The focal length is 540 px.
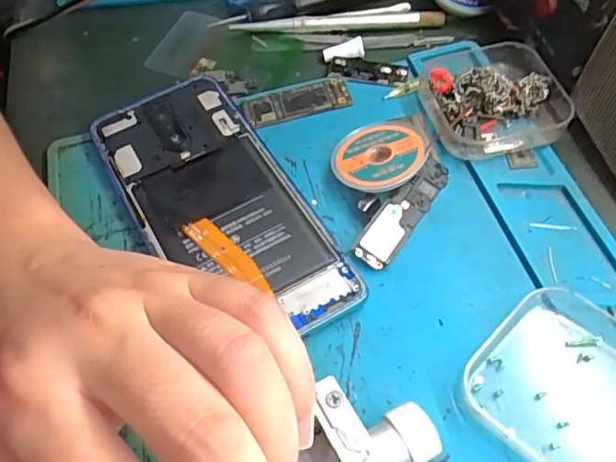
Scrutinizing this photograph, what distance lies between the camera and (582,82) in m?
0.274

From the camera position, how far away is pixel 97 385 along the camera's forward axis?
135 millimetres

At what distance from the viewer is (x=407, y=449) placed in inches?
7.30

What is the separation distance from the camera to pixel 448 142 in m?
0.272

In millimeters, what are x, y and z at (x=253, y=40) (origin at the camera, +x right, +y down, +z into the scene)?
(-33, -115, 332)

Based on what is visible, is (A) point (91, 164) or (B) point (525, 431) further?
(A) point (91, 164)

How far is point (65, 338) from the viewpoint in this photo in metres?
0.139

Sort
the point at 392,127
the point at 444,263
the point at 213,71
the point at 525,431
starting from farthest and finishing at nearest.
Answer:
1. the point at 213,71
2. the point at 392,127
3. the point at 444,263
4. the point at 525,431

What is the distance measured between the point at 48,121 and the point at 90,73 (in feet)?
0.129

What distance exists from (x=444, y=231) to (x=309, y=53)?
14.1 cm

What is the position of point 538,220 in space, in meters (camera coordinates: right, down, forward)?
(0.106, -0.004, 0.259)

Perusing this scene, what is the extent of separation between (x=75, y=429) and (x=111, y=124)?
193 millimetres

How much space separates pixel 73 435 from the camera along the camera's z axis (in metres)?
0.128

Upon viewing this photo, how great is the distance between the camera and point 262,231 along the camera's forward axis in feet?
0.817

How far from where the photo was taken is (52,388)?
0.132 m

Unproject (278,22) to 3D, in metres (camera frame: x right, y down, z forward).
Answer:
(-0.018, -0.125, 0.330)

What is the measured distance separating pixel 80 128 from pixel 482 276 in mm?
224

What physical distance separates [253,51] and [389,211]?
0.472 feet

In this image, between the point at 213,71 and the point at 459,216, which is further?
the point at 213,71

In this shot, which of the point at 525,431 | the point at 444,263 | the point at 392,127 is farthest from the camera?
the point at 392,127

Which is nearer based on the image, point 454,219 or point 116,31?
point 454,219

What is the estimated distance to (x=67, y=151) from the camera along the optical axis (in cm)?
28.9

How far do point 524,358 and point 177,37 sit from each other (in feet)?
0.867
